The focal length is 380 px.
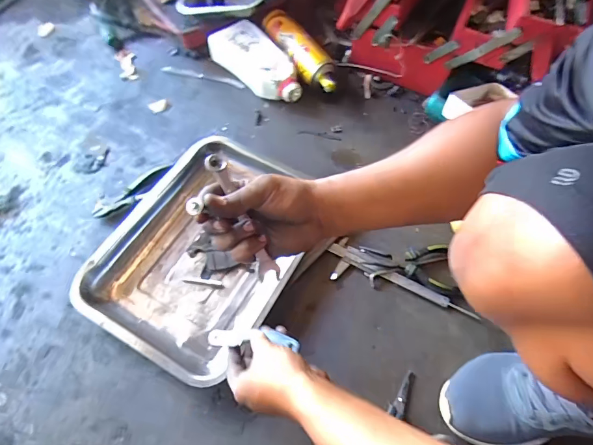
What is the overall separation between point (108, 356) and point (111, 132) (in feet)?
1.35

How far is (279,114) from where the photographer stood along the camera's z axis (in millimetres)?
735

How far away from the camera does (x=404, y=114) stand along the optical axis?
738 millimetres

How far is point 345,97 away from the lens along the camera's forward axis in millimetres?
738

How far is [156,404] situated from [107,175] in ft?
1.29

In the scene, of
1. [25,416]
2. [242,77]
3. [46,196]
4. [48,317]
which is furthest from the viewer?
[242,77]

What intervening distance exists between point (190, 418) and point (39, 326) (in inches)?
10.17

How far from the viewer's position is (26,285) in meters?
0.56

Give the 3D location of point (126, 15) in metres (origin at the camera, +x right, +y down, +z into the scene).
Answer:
(-0.374, -0.454, 0.830)

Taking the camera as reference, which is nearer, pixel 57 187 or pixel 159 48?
pixel 57 187

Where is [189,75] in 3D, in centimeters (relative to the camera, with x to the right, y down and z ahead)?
(-22.2, -30.6, 78.5)

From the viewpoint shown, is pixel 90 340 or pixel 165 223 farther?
pixel 165 223

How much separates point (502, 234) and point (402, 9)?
0.59 metres

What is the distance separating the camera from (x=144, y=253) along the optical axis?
587mm

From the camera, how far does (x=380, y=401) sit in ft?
1.62

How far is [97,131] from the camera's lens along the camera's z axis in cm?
71.0

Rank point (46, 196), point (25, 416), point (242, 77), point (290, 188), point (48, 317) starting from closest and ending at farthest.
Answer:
point (290, 188), point (25, 416), point (48, 317), point (46, 196), point (242, 77)

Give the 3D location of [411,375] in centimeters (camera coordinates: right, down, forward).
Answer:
(15.6, 20.6, 51.1)

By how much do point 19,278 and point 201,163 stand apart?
32.7 centimetres

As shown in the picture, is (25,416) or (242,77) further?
(242,77)

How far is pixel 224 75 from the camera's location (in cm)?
78.1

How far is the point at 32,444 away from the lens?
0.47m

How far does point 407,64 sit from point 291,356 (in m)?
0.58
